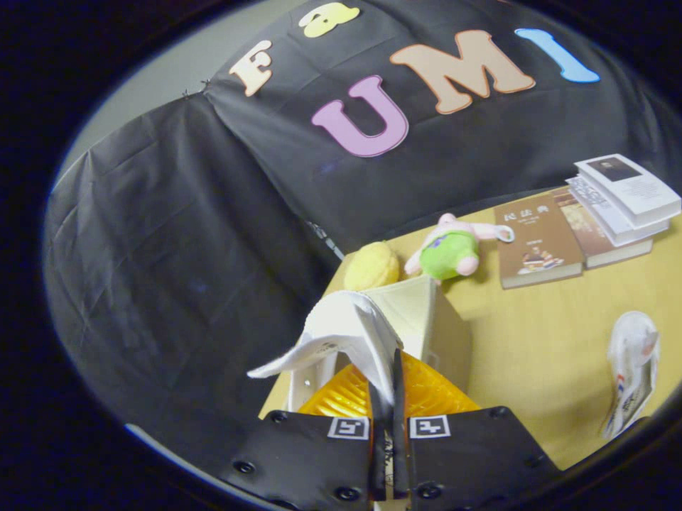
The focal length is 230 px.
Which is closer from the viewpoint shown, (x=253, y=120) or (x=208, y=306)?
(x=208, y=306)

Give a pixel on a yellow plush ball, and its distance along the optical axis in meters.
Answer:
(371,267), 0.615 meters

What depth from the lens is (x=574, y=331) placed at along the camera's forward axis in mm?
197

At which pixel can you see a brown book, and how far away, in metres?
[538, 241], 0.336 metres

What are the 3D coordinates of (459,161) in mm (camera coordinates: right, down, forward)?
(371, -364, 635)

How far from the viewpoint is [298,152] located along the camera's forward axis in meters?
0.87

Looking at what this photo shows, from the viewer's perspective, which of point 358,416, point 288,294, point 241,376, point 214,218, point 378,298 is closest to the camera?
point 358,416

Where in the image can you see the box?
(425, 323)

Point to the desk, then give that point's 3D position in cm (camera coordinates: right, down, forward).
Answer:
(553, 333), at (31.6, 13.9, 22.4)

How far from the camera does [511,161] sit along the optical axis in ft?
1.77

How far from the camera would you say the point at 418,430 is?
2.03 inches

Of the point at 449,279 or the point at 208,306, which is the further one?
the point at 208,306

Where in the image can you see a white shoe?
(344, 330)

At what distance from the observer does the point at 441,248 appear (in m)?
0.42

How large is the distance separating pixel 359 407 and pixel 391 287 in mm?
254

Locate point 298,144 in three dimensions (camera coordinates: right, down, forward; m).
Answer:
(-0.198, -0.515, 0.846)

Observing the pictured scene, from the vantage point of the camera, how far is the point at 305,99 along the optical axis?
69.4 cm

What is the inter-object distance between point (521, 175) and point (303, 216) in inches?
36.67

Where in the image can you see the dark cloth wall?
(163,234)

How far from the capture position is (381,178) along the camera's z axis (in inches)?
32.03

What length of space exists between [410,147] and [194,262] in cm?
84.7

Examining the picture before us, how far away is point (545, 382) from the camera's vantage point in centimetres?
17.7

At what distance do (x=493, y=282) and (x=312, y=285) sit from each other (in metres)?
0.77
